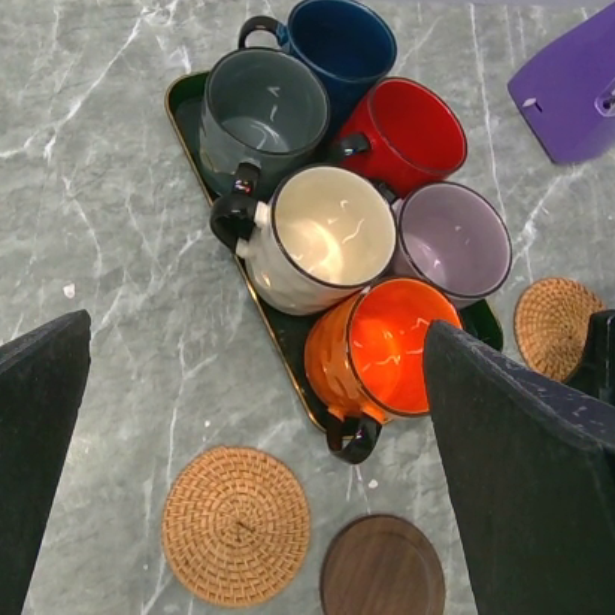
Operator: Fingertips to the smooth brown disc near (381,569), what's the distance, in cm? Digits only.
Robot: 32
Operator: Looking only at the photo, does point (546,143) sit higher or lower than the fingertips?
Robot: higher
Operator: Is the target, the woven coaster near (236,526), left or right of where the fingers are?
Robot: left
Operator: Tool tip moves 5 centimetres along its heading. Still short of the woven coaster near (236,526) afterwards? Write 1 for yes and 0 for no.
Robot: 0
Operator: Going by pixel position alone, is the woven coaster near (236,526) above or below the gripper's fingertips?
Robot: below
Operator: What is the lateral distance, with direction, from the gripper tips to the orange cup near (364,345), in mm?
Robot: right: 68
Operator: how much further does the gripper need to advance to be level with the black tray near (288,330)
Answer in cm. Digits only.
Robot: 16
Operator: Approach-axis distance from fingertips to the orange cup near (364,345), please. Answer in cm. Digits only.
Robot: 15
